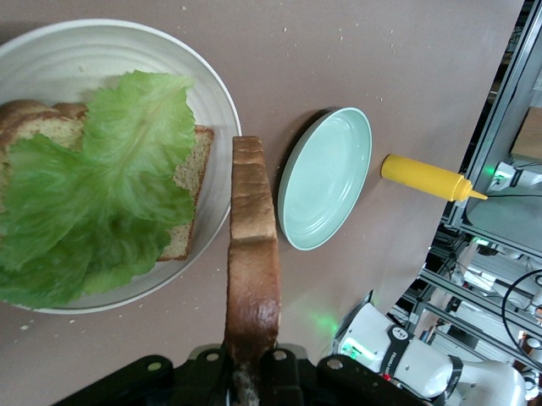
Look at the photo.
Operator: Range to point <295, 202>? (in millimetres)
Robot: around 429 mm
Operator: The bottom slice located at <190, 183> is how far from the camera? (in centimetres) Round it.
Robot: around 26 cm
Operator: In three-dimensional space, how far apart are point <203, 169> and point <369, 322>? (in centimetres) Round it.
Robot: around 74 cm
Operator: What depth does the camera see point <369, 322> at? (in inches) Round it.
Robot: around 34 in
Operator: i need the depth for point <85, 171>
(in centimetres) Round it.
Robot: around 19 cm
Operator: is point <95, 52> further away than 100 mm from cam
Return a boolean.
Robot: true
